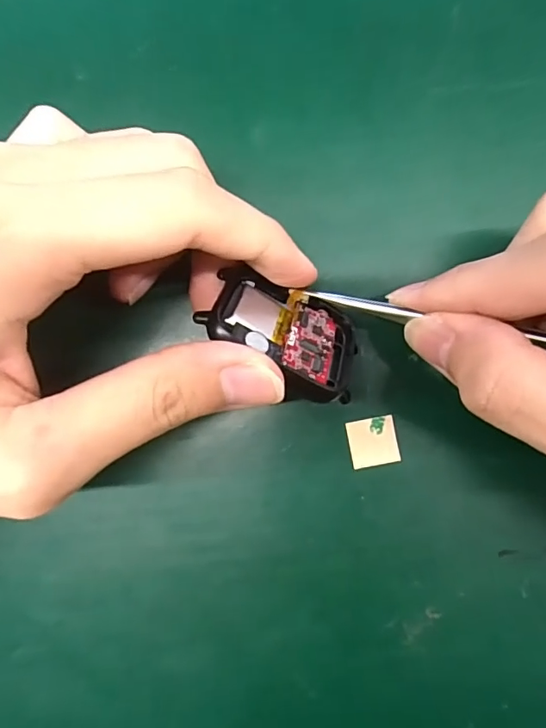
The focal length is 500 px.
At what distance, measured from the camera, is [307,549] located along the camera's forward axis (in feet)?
0.54

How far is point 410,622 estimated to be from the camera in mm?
161

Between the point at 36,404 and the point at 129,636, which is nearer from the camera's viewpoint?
the point at 36,404

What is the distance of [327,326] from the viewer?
155 millimetres

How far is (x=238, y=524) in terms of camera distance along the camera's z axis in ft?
0.54

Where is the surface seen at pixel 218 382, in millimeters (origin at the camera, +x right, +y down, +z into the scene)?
(-14, 5, 126)

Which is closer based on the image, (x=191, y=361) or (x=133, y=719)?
(x=191, y=361)

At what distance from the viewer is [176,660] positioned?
0.16 meters

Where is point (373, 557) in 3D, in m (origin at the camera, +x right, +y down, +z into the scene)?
(0.033, 0.064, 0.163)

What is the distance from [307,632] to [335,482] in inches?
1.95

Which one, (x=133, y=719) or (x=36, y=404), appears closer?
(x=36, y=404)

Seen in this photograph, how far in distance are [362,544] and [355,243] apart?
100mm

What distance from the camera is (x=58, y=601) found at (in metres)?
0.16

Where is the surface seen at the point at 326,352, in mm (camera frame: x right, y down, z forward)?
(16, -3, 148)

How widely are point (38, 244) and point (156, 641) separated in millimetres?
131

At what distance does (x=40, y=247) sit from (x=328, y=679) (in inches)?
6.07

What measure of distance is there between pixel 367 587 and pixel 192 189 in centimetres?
13.2

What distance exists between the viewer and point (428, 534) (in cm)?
16.3

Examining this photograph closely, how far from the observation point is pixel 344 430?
0.16 meters

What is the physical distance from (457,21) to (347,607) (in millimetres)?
197

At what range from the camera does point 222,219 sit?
0.402 ft
